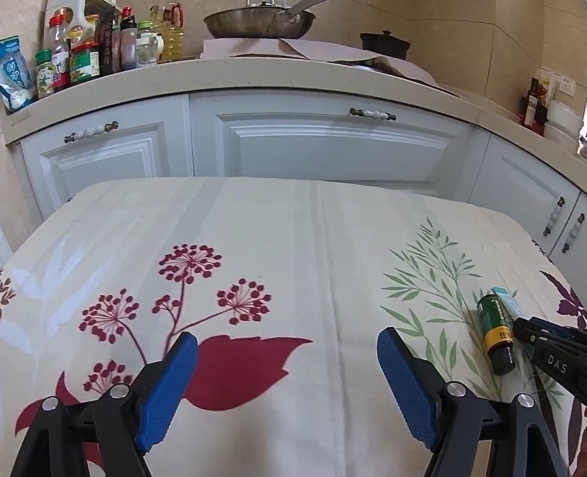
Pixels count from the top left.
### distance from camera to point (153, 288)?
approx. 19.4 cm

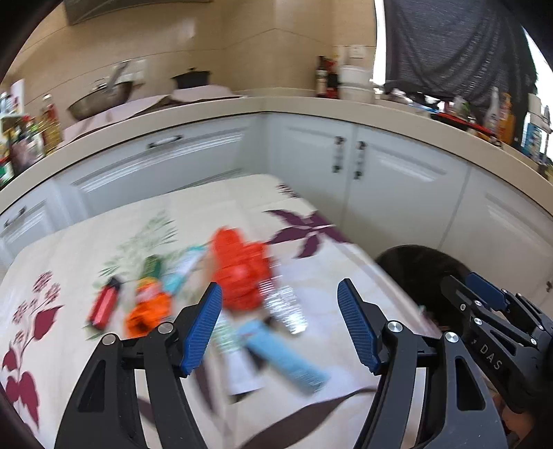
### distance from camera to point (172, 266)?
approx. 23.3 cm

